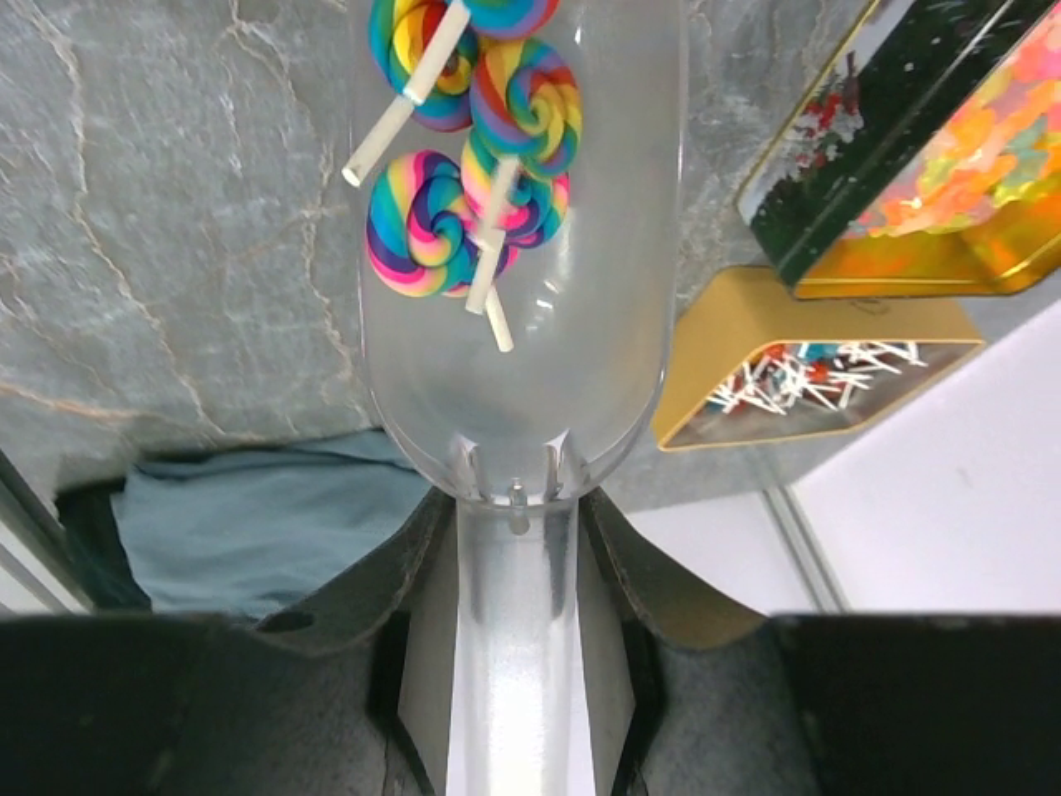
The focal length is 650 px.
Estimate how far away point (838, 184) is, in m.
0.24
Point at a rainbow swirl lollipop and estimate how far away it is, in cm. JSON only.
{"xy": [421, 249], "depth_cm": 10.8}
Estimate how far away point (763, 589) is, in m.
0.73
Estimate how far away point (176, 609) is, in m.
0.43
